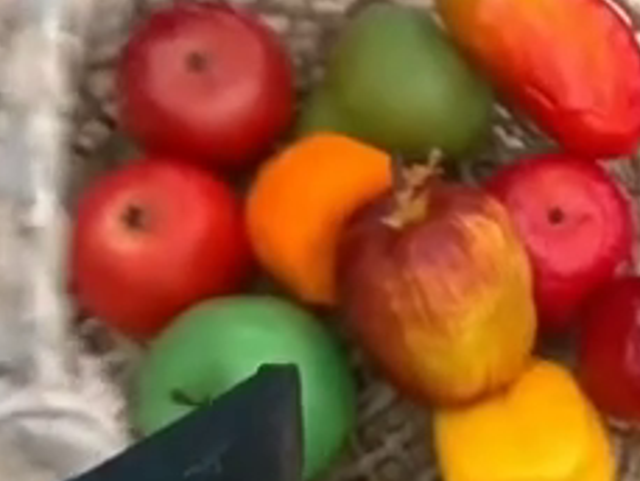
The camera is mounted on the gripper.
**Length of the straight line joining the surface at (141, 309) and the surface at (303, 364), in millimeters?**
71 millimeters

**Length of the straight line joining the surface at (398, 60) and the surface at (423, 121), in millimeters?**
29 millimeters

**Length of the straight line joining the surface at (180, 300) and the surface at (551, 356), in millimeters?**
155 millimeters

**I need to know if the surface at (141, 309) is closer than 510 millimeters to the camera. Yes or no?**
yes

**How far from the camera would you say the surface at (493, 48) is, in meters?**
0.370 meters

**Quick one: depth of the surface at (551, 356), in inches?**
14.9 inches

